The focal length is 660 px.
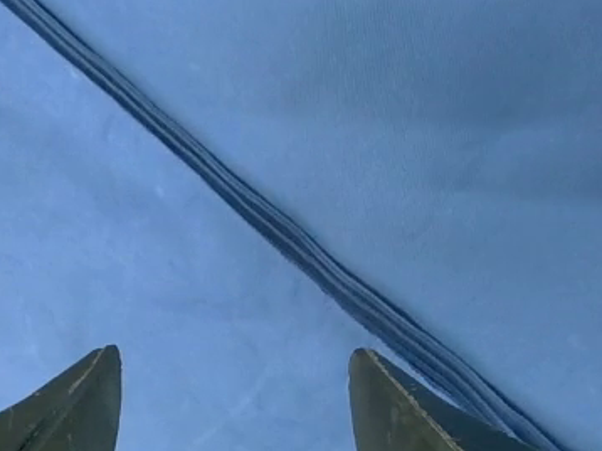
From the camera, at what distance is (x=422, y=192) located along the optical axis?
19.3 centimetres

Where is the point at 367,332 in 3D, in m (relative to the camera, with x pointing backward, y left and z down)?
(-0.214, -0.021, 0.034)

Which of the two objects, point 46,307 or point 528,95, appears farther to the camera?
point 46,307

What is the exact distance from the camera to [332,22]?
0.182 m

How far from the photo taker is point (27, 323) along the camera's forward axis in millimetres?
264

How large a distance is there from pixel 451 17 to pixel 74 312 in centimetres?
17.2

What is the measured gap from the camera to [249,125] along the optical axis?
205 millimetres

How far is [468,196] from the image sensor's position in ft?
0.619

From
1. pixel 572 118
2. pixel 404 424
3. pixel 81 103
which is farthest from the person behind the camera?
pixel 81 103

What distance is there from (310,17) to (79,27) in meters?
0.080

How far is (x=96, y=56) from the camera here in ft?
0.702

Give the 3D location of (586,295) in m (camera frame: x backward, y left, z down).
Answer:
(-0.189, -0.079, 0.020)

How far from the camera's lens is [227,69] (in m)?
0.200

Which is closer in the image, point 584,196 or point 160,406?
point 584,196

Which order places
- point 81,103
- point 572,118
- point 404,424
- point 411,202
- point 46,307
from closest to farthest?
point 404,424, point 572,118, point 411,202, point 81,103, point 46,307

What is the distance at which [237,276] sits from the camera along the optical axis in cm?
22.2

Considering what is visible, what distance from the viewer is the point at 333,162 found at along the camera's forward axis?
0.200 meters

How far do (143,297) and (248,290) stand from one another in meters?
0.043

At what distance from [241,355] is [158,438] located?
0.209 ft

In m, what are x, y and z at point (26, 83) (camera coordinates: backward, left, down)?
(-0.227, 0.096, -0.050)

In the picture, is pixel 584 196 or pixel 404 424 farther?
pixel 584 196

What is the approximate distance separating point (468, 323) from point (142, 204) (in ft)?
0.374

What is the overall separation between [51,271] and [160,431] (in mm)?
79
